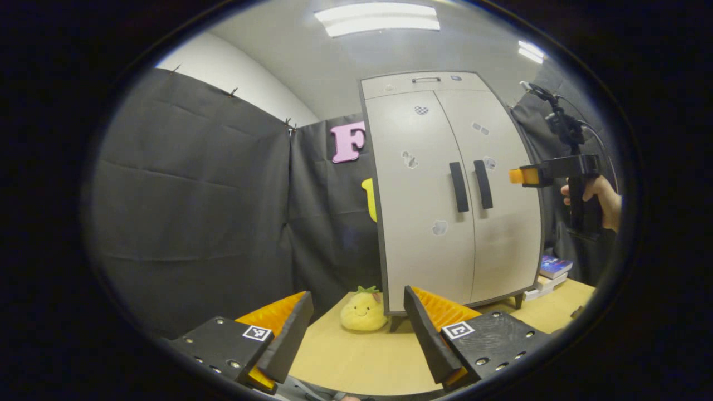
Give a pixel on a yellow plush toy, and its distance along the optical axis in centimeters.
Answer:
(363, 311), 51.3 centimeters

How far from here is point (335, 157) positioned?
118.4 cm

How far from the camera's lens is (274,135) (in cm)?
111.6

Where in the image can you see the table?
(362, 357)

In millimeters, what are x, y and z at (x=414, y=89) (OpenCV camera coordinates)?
(219, -483, 511)

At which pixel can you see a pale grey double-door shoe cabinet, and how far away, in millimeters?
(445,195), 452 millimeters

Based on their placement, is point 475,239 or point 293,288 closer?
point 475,239

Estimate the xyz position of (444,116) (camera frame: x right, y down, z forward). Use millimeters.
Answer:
(292, -326, 468)

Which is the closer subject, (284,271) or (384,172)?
(384,172)

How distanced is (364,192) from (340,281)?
678 mm

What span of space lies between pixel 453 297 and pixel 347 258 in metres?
0.747

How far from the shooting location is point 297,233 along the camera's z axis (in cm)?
110.6

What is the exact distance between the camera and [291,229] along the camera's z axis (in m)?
1.109

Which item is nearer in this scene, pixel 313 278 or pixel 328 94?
pixel 313 278

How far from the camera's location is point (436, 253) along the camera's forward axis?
44.3cm

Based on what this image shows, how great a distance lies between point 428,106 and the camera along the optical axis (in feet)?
1.602

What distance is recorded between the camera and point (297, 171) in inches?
46.10

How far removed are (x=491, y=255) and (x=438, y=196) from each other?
0.261 m

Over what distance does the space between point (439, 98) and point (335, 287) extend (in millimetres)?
1280

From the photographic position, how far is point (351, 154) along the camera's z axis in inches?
45.60
